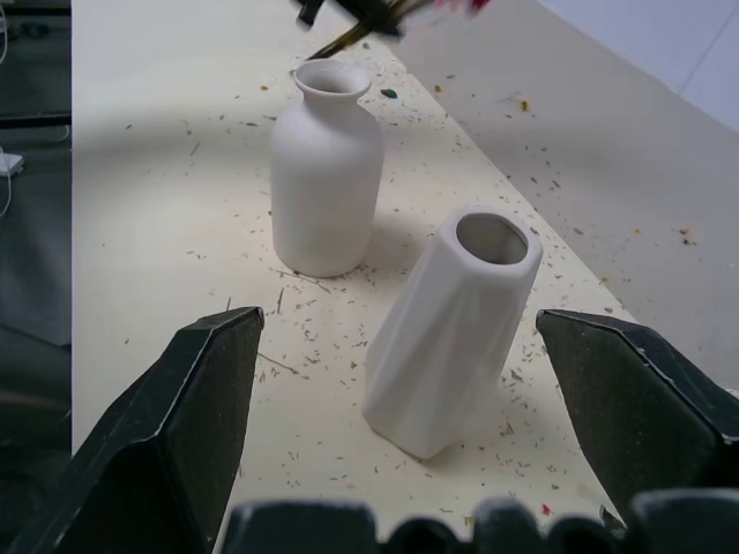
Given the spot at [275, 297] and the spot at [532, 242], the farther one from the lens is the spot at [275, 297].
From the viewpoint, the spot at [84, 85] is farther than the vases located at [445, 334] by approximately 28.0 centimetres.
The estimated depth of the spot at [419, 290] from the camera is 19.6 centimetres.
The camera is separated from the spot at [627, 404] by 7.4 centimetres.
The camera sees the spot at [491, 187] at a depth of 45.1 centimetres.
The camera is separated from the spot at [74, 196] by 36.2 centimetres.
